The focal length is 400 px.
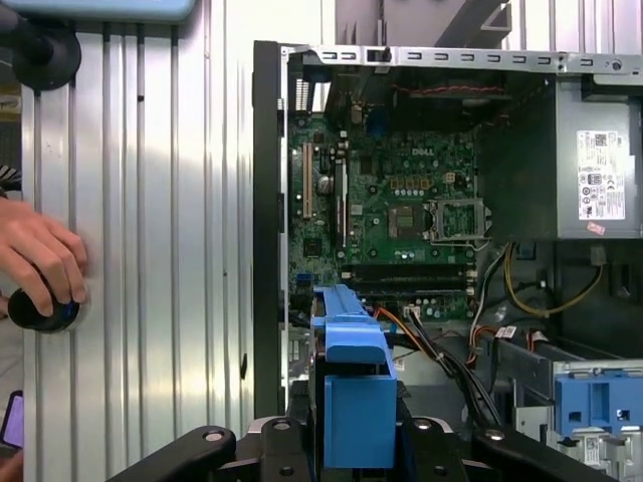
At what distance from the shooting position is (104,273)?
47.2cm

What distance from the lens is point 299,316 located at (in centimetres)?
42.8

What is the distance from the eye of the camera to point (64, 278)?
1.370 feet

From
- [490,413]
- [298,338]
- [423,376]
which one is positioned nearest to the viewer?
[490,413]

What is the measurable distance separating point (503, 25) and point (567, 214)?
265mm

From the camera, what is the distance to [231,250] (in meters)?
0.48

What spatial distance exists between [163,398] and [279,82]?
0.38m

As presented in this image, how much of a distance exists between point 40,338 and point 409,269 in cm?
44.4

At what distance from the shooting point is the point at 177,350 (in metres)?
0.48

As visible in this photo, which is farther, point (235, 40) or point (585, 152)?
point (235, 40)

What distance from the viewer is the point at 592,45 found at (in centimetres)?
51.4

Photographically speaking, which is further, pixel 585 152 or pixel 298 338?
pixel 298 338

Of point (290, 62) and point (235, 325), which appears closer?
point (290, 62)

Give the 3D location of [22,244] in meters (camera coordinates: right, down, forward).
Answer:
(-0.299, -0.001, 0.398)

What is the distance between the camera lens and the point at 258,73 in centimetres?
30.9

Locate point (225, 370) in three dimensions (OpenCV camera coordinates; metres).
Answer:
(-0.112, 0.149, 0.478)

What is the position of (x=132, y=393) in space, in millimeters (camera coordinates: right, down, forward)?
(-222, 175, 470)

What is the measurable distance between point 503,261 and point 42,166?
1.835 ft

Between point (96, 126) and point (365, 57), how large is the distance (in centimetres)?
34.2

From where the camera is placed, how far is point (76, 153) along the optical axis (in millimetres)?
472

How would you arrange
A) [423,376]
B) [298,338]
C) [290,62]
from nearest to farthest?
[290,62], [298,338], [423,376]

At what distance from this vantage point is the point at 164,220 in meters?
0.48

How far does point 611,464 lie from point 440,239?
25.8 centimetres
